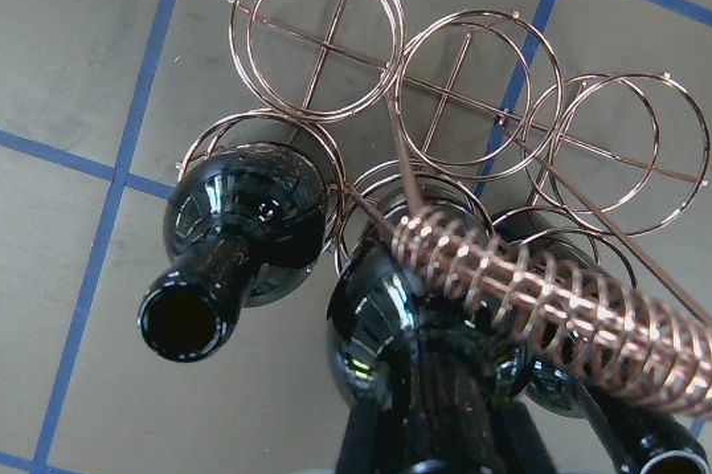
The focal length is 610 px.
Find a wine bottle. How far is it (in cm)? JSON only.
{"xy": [245, 215], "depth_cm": 24.5}
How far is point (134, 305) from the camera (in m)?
0.44
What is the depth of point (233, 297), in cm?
18.7
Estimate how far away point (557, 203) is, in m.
0.43
